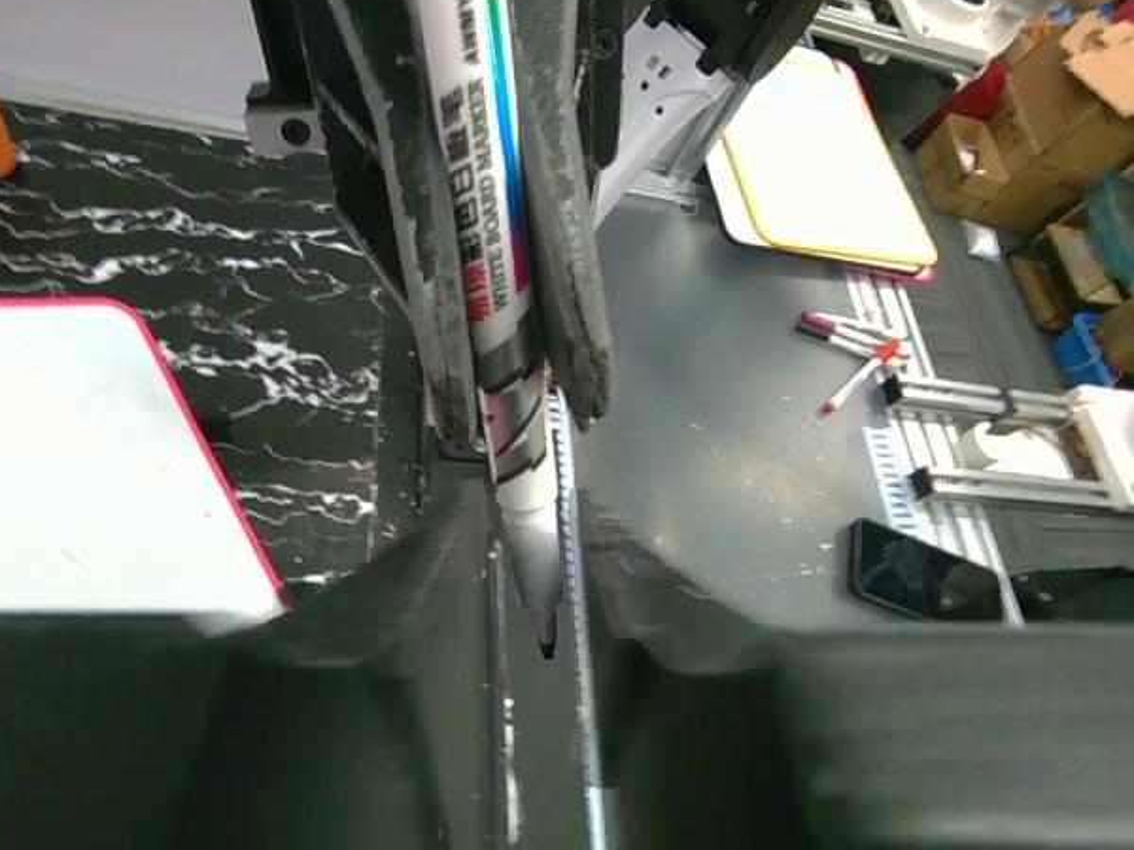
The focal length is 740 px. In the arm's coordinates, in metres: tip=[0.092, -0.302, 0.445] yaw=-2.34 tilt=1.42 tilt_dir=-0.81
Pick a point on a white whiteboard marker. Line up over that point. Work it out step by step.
White whiteboard marker: at (473, 227)
Spot straight below the gripper: (352, 746)
Offset right in the picture: about -0.024 m, ignoring height (the point only appears right of the landing spot because of the viewpoint)
Offset up in the picture: about 0.007 m
Picture right, in the arm's axes = (cos(yaw), sin(yaw)) = (cos(-2.34), sin(-2.34)) = (-0.696, -0.718)
Picture up, in the arm's axes = (-sin(yaw), cos(yaw)) = (0.718, -0.696)
Move = offset right * picture right + offset up * picture up = -0.024 * (-0.696, -0.718) + 0.007 * (0.718, -0.696) = (0.022, 0.012) m
Target = tip + move = (0.092, -0.302) + (0.022, 0.012) = (0.114, -0.290) m
Length of the move = sqrt(0.022^2 + 0.012^2) = 0.025 m
Lined up before moving (within 0.02 m)? 0.025 >= 0.02, so no
